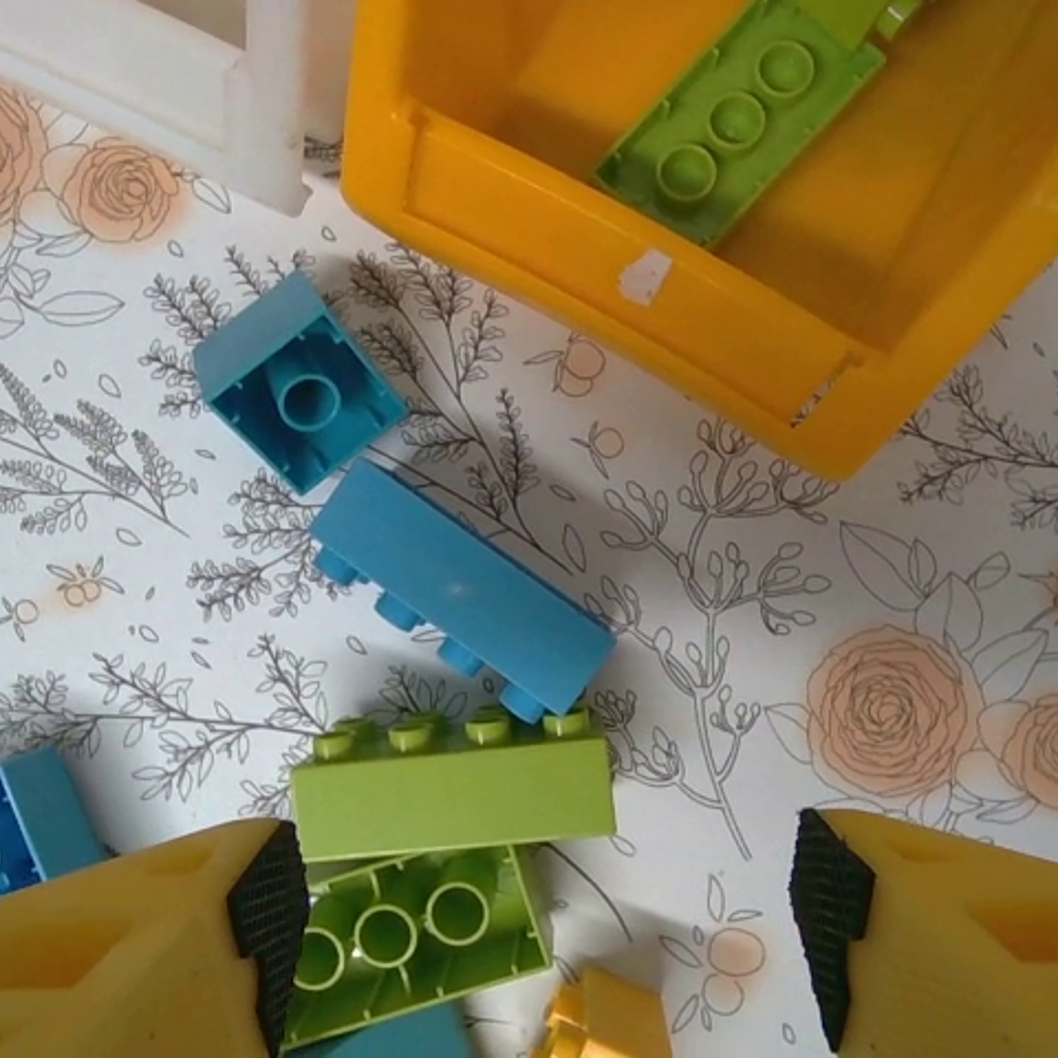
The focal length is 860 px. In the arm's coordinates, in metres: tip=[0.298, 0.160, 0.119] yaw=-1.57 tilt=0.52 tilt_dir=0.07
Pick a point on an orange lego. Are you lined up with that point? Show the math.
Orange lego: at (602, 1015)
Going straight down, the gripper lands at: (558, 740)
Gap right in the picture ~ 0.008 m
Gap up in the picture ~ -0.060 m
Picture right, in the arm's axes = (cos(yaw), sin(yaw)) = (cos(-1.57), sin(-1.57)) = (0.001, -1.000)
Picture up, in the arm's axes = (-sin(yaw), cos(yaw)) = (1.000, 0.001)
Move = gap right * picture right + gap up * picture up = 0.008 * (0.001, -1.000) + (-0.060) * (1.000, 0.001) = (-0.060, -0.008) m
New position = tip + move = (0.298, 0.160) + (-0.060, -0.008) = (0.238, 0.152) m
Length of the move = sqrt((-0.060)**2 + (-0.008)**2) = 0.061 m
Lined up (within 0.02 m)? 0.061 >= 0.02, so no
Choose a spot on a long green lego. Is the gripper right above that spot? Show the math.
Long green lego: at (494, 781)
Going straight down, the gripper lands at: (558, 740)
Gap right in the picture ~ -0.013 m
Gap up in the picture ~ -0.008 m
Picture right, in the arm's axes = (cos(yaw), sin(yaw)) = (cos(-1.57), sin(-1.57)) = (0.001, -1.000)
Picture up, in the arm's axes = (-sin(yaw), cos(yaw)) = (1.000, 0.001)
Move = gap right * picture right + gap up * picture up = -0.013 * (0.001, -1.000) + (-0.008) * (1.000, 0.001) = (-0.008, 0.013) m
New position = tip + move = (0.298, 0.160) + (-0.008, 0.013) = (0.290, 0.173) m
Length of the move = sqrt((-0.008)**2 + 0.013**2) = 0.015 m
Lined up (within 0.02 m)? 0.015 < 0.02, so yes
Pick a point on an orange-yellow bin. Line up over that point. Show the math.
Orange-yellow bin: at (812, 320)
Going straight down, the gripper lands at: (558, 740)
Gap right in the picture ~ 0.048 m
Gap up in the picture ~ 0.077 m
Picture right, in the arm's axes = (cos(yaw), sin(yaw)) = (cos(-1.57), sin(-1.57)) = (0.001, -1.000)
Picture up, in the arm's axes = (-sin(yaw), cos(yaw)) = (1.000, 0.001)
Move = gap right * picture right + gap up * picture up = 0.048 * (0.001, -1.000) + 0.077 * (1.000, 0.001) = (0.077, -0.048) m
New position = tip + move = (0.298, 0.160) + (0.077, -0.048) = (0.375, 0.112) m
Length of the move = sqrt(0.077**2 + (-0.048)**2) = 0.091 m
Already lined up (within 0.02 m)? 0.091 >= 0.02, so no
